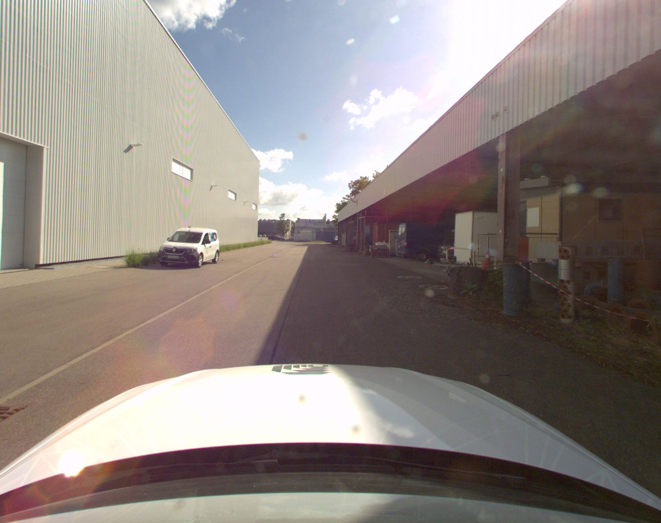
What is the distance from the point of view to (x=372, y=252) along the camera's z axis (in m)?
24.6

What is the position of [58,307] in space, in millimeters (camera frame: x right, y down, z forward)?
(-5617, 940, 6620)

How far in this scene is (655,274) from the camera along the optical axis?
664 cm

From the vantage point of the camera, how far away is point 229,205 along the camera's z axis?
128 ft

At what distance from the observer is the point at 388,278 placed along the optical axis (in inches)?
506

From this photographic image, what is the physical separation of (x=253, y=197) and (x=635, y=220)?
1979 inches

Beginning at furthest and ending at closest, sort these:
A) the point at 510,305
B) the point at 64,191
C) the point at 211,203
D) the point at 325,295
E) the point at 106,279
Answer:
the point at 211,203, the point at 64,191, the point at 106,279, the point at 325,295, the point at 510,305

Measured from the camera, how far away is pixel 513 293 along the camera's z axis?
697 centimetres

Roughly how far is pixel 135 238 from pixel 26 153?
749 cm

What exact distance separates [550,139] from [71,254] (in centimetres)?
1936

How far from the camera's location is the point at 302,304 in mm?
7745

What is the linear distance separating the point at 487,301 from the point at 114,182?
16736 millimetres

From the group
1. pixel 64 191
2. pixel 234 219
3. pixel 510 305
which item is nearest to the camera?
pixel 510 305

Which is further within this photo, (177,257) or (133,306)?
(177,257)

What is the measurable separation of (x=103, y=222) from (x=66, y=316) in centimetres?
1099

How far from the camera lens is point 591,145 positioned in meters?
14.2

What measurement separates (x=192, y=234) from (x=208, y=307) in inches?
406

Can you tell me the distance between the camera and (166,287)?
9.73 meters

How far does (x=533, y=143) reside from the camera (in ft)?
47.0

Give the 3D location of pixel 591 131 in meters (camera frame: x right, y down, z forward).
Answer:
(8.88, -4.45, 12.64)

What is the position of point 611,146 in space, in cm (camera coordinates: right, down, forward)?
(1048, -435, 1397)

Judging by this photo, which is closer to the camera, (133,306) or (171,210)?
(133,306)

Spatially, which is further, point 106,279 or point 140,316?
point 106,279
